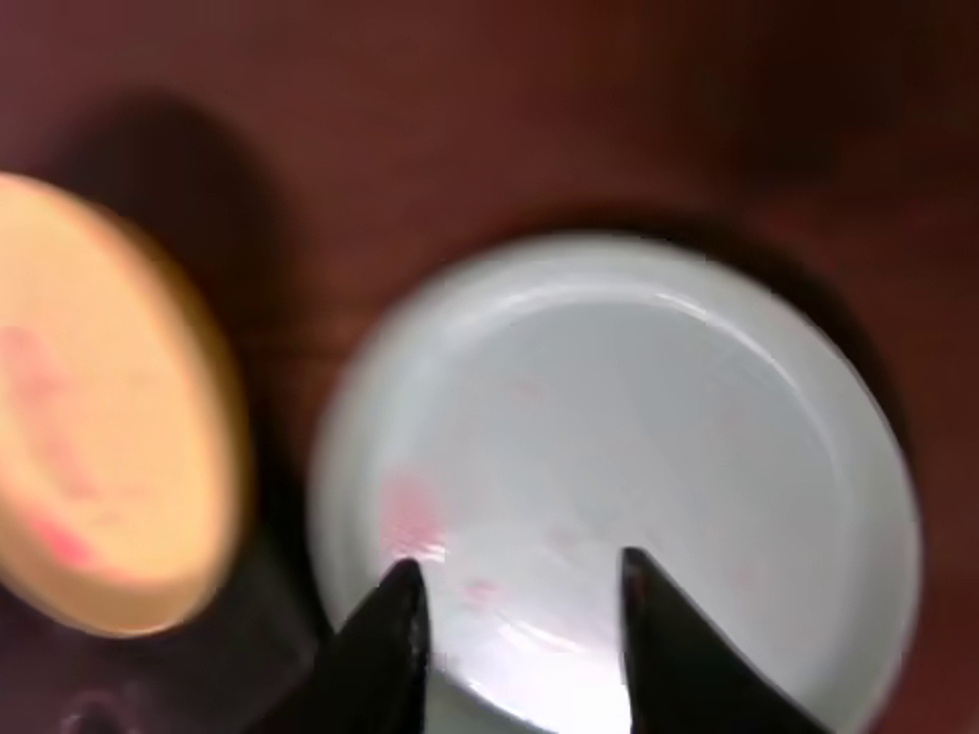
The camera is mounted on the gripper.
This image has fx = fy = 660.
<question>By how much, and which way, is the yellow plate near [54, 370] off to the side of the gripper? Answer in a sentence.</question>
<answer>I need to move sideways to line up with the yellow plate near [54, 370], and the move is 181 mm to the left.</answer>
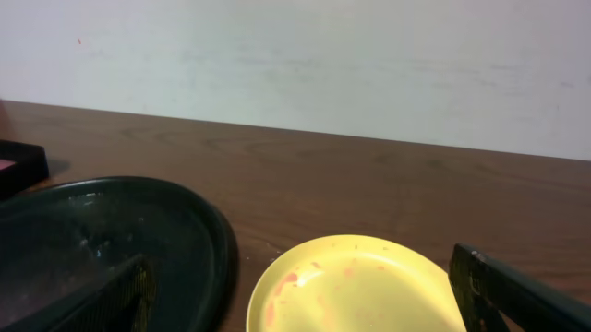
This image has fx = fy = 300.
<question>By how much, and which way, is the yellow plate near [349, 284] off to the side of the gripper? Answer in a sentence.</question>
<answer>I need to move sideways to line up with the yellow plate near [349, 284], and the move is 54 mm to the right.</answer>
